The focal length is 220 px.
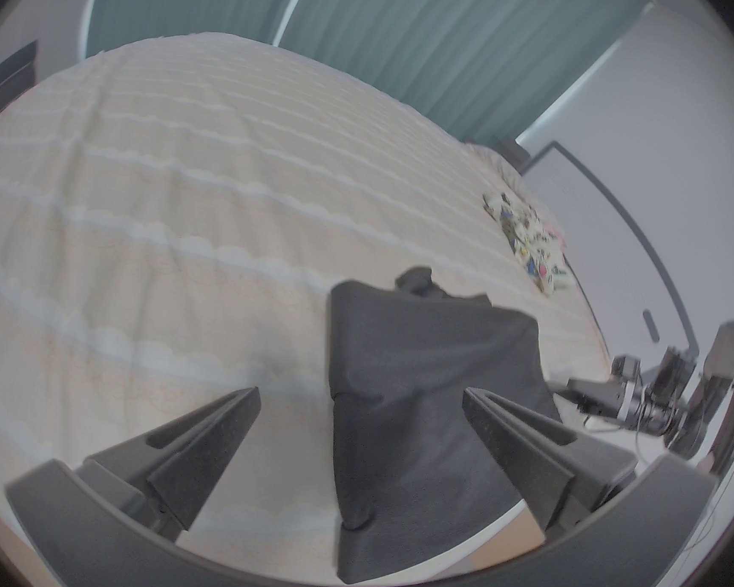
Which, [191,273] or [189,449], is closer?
[189,449]

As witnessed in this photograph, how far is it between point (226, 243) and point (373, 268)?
0.400 feet

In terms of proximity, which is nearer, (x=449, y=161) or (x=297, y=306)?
(x=297, y=306)

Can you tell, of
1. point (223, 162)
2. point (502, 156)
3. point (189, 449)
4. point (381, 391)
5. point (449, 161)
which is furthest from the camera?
point (502, 156)

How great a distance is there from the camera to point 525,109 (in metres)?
1.100

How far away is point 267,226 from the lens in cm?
16.0

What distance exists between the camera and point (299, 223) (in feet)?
0.587

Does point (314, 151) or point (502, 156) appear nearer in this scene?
point (314, 151)

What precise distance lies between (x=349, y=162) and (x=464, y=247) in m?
0.214

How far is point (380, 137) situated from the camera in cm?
39.8

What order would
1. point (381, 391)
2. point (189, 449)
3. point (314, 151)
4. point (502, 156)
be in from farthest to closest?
point (502, 156) → point (314, 151) → point (381, 391) → point (189, 449)

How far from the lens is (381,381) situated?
0.127 meters

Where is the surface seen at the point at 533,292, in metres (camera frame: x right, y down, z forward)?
(0.363, 0.000, 0.416)

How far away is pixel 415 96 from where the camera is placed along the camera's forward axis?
1093 millimetres

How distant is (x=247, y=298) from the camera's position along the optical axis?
128 mm

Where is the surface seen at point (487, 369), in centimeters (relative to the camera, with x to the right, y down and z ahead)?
(10.7, 6.7, 17.8)

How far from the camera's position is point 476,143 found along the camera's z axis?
1.396 m

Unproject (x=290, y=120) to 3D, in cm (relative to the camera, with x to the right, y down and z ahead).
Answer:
(-11.3, -25.9, 26.5)

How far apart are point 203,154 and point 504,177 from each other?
125.7 centimetres

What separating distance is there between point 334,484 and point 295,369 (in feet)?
0.234

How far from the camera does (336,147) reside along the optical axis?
282mm

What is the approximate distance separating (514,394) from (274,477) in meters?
0.220
